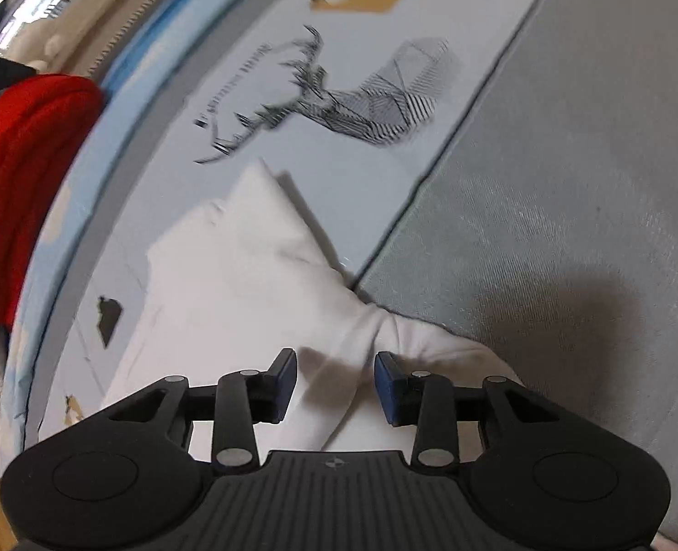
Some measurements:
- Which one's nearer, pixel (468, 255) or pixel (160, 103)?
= pixel (468, 255)
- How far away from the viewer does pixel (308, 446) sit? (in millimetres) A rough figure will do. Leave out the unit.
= 185
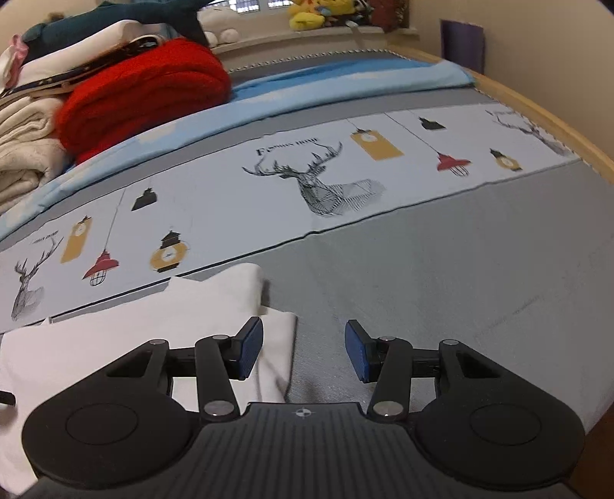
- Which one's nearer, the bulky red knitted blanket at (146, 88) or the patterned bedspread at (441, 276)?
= patterned bedspread
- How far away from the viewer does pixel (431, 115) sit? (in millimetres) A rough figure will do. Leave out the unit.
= 579
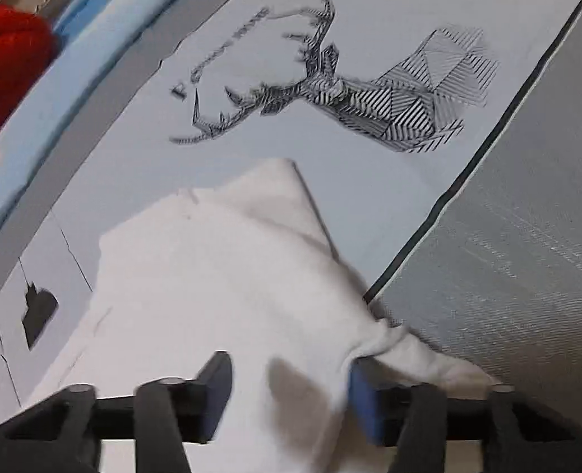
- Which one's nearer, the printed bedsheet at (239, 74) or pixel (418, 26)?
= pixel (418, 26)
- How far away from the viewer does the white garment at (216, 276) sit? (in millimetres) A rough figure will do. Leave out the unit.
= 255
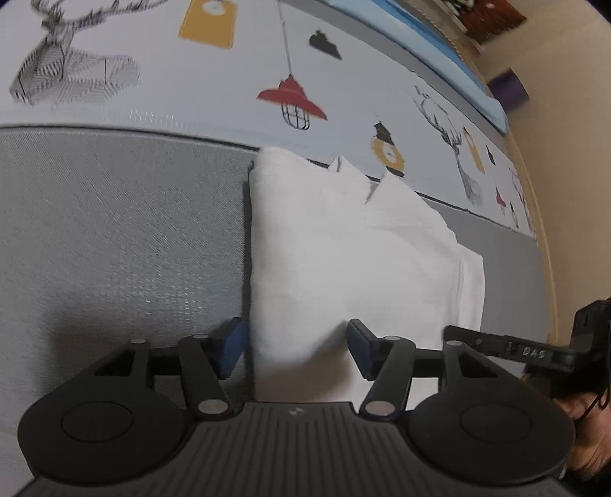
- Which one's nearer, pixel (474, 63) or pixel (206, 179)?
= pixel (206, 179)
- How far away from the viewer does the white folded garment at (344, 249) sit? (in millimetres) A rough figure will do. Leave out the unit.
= 184
